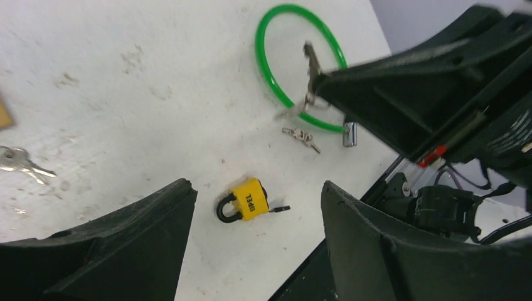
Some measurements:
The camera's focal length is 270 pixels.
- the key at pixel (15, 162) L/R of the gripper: Left.
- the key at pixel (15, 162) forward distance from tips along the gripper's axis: 6 centimetres.
